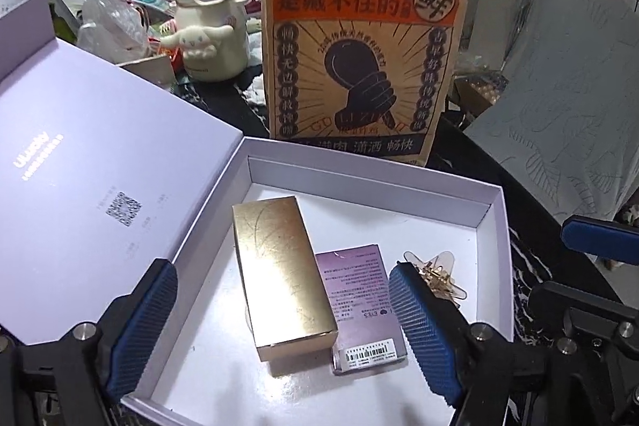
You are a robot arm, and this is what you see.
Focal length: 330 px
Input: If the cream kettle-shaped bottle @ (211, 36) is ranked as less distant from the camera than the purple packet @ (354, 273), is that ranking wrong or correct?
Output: Wrong
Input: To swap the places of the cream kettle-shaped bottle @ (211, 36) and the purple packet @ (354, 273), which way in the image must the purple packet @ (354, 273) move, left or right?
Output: Left
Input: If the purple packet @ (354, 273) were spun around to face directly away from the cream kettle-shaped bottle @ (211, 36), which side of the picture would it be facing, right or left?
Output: Right
